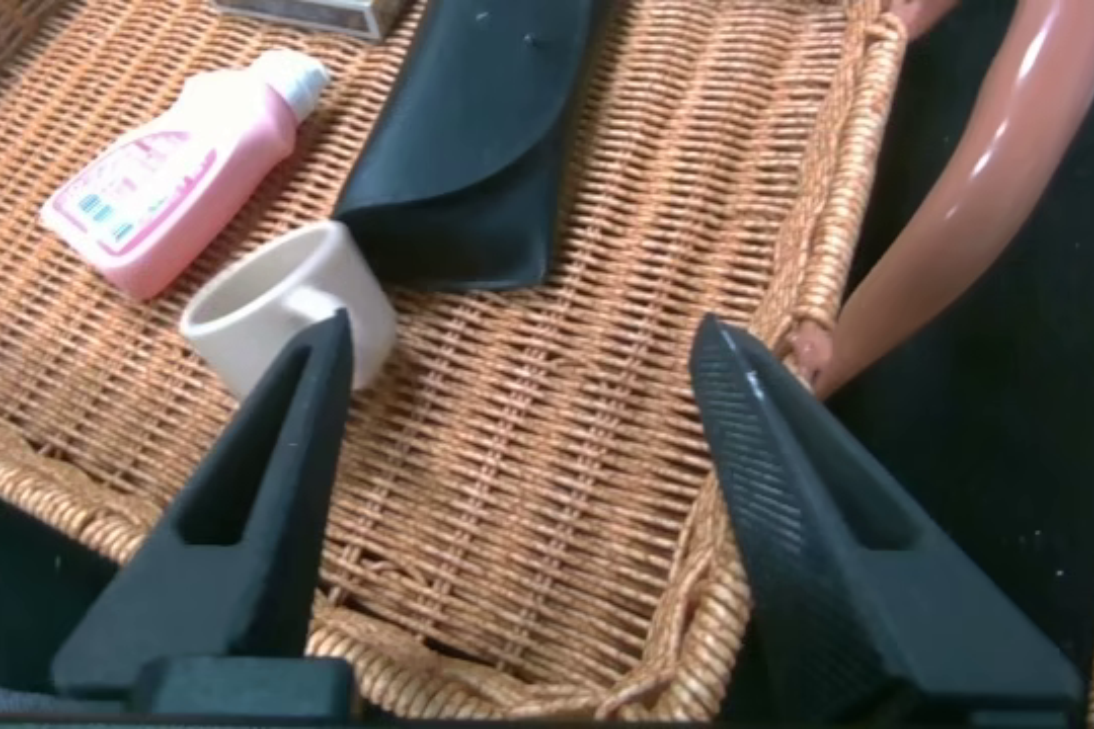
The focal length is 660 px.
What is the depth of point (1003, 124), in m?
0.10
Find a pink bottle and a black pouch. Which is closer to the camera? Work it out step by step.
Pink bottle: pixel (175, 173), depth ~ 24.0 cm
Black pouch: pixel (477, 122), depth ~ 21.4 cm
Comparison: 21.4 < 24.0
Answer: black pouch
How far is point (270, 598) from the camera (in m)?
0.08
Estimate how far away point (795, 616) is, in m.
0.09
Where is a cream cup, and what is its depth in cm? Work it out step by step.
Pixel: (284, 304)
Edge pixels: (216, 373), (375, 280)
Size in the image = sqrt((375 - 216)**2 + (373 - 280)**2) = 184 px
Physical size ~ 5.5 cm
Distance = focal length * physical size / size in the image = 660 * 5.5 / 184 = 19.7 cm
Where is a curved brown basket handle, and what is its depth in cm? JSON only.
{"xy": [963, 183], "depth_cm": 10.1}
